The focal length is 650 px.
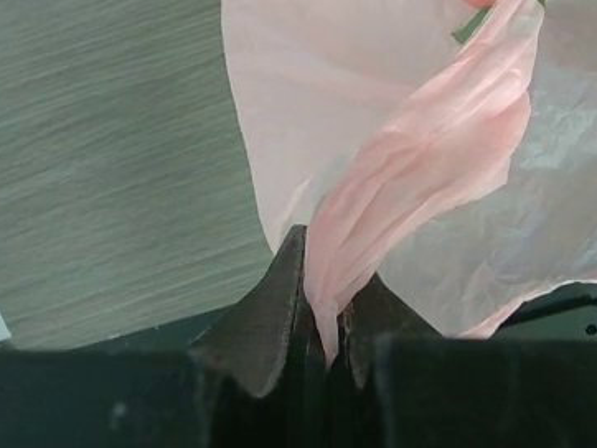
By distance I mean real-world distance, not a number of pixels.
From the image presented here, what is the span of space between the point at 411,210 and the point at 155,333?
0.297 metres

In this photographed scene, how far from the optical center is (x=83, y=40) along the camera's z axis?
34.1 cm

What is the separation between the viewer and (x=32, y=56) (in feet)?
1.140

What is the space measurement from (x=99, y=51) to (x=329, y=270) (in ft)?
0.896

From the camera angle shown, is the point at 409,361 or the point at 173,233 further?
the point at 173,233

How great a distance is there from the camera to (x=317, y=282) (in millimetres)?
108

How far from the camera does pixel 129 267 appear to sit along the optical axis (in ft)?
1.245

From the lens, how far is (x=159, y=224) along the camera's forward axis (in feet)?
1.210

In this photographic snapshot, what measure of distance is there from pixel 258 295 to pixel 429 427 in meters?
0.072

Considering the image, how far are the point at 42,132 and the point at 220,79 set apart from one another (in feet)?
0.345

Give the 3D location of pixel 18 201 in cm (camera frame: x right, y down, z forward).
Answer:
(-15.8, -1.3, 37.5)

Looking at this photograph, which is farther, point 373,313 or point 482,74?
point 482,74

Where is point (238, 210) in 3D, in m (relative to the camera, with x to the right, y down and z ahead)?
(-0.033, -0.008, 0.360)

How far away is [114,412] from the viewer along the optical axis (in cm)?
3.3

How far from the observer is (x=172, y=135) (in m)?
0.351

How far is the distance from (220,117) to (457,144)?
0.235 m

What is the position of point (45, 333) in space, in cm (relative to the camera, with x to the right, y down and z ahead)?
(-15.0, 6.4, 40.0)

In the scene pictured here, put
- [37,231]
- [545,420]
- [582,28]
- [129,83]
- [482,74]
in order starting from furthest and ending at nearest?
[37,231]
[129,83]
[582,28]
[482,74]
[545,420]

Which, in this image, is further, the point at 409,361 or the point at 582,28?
the point at 582,28

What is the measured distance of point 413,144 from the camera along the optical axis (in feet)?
0.401

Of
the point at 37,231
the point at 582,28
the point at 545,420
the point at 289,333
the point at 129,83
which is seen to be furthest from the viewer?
the point at 37,231

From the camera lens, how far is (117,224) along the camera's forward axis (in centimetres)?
37.2

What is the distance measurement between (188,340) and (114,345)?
45mm
